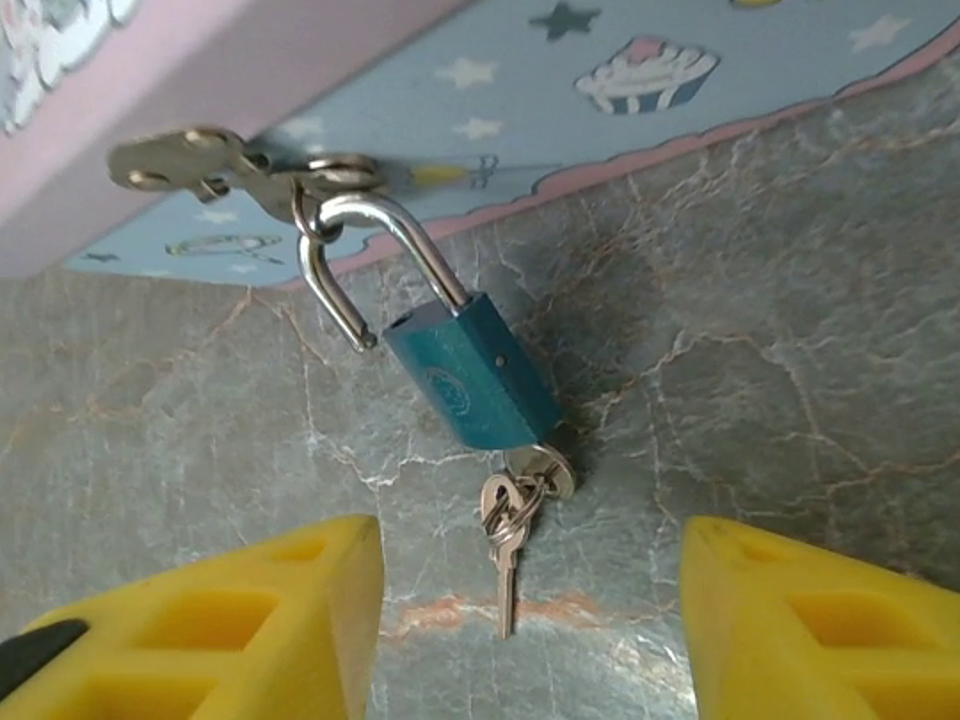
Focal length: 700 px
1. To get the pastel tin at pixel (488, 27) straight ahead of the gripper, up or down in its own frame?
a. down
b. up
b. up
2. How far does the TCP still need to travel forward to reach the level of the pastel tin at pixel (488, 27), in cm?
0.5 centimeters
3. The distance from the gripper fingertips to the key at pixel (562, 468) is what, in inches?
1.1 inches
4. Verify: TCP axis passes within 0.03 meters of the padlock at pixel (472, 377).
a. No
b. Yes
b. Yes
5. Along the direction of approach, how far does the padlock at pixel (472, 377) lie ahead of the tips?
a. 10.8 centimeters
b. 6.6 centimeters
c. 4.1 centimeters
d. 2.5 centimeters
d. 2.5 centimeters
